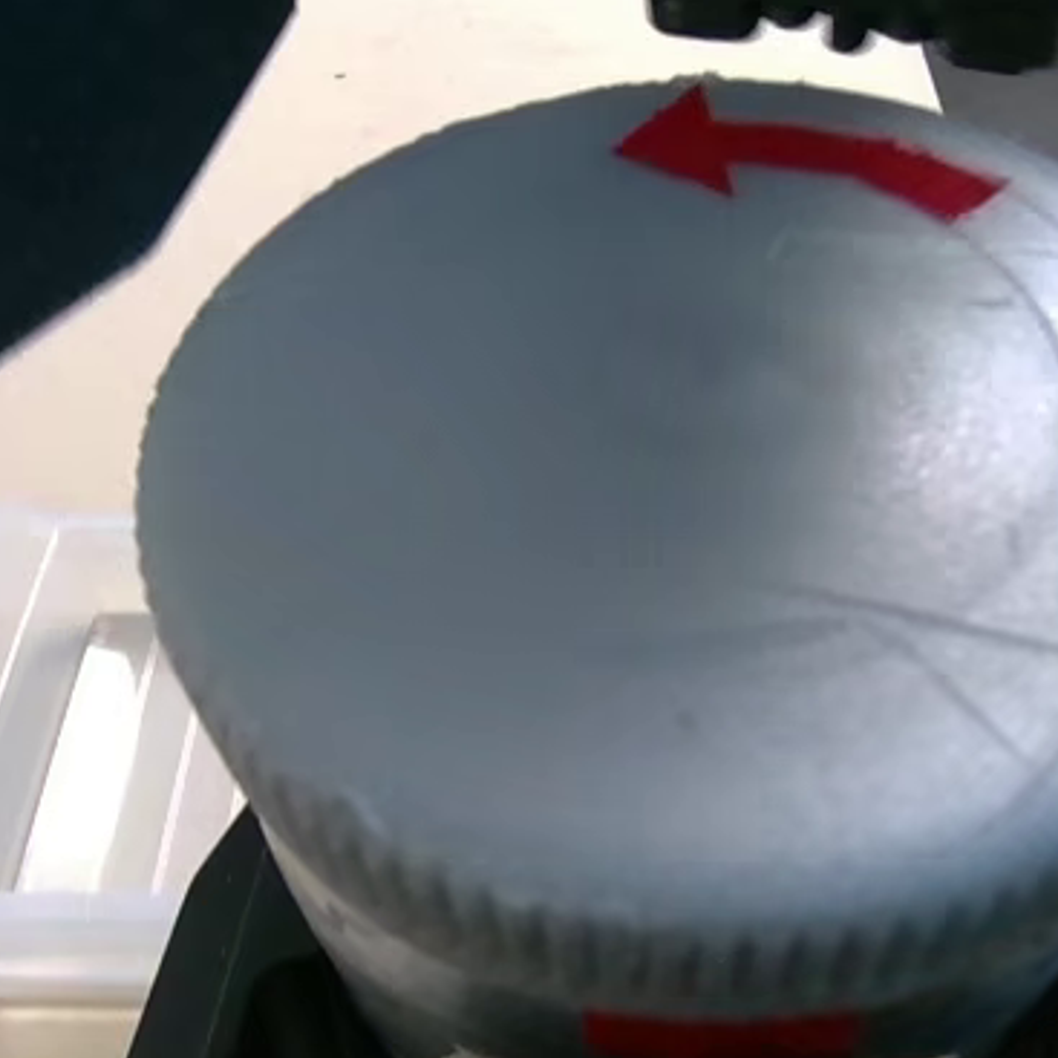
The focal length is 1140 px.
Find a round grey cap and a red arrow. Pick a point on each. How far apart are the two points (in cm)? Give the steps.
Round grey cap: at (722, 520), depth ≈ 5.9 cm
Red arrow: at (687, 145), depth ≈ 7.6 cm
Difference across the image ≈ 2.7 cm
Depth difference = 7.6 - 5.9 = 1.7 cm
Total distance = √(difference across the image² + depth difference²) = √(2.7² + 1.7²) = 3.2 cm
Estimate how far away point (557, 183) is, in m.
0.07
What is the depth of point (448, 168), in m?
0.08
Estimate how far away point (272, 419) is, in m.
0.06
